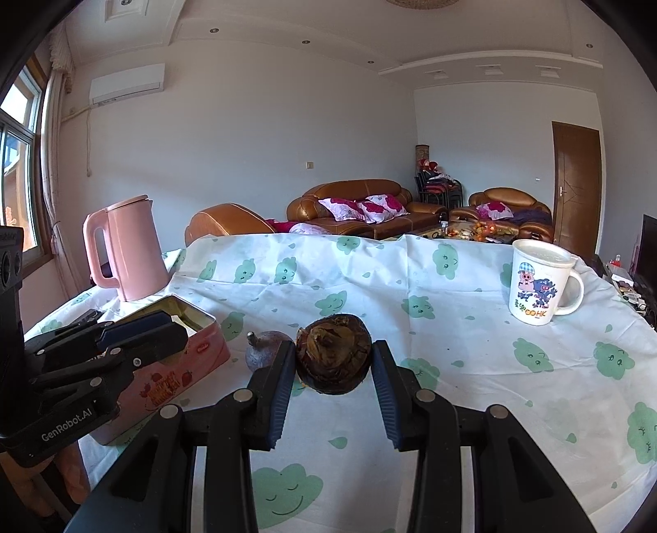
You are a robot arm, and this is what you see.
Q1. Which is farther out, the spot at pixel [180, 128] or the spot at pixel [250, 427]? Reply in plain English.
A1. Of the two, the spot at pixel [180, 128] and the spot at pixel [250, 427], the farther is the spot at pixel [180, 128].

Q2. Checking: how far is the spot at pixel [143, 182] from my camera right now (feet)? Reply in plain English.
A2. Relative to the camera, the spot at pixel [143, 182] sits at a depth of 5.7 feet.

Q3. Along the viewing direction, how far away is the spot at pixel [517, 128] (feet)? Reply in plain English.
A3. The spot at pixel [517, 128] appears at a camera distance of 8.5 feet.

Q4. Give me the range from the camera to the spot at pixel [508, 147]. (Unit: feet) Reply in plain English.
A4. The depth at the spot at pixel [508, 147] is 9.3 feet.

Q5. Tell me how far it is between the spot at pixel [143, 182] and the spot at pixel [180, 128]. (Unit: feet) Reply in plain English.
A5. Between the spot at pixel [143, 182] and the spot at pixel [180, 128], the distance is 2.1 feet.

Q6. Of the spot at pixel [235, 256] and the spot at pixel [177, 176], is the latter farther from the camera? (yes/no)
A6. yes

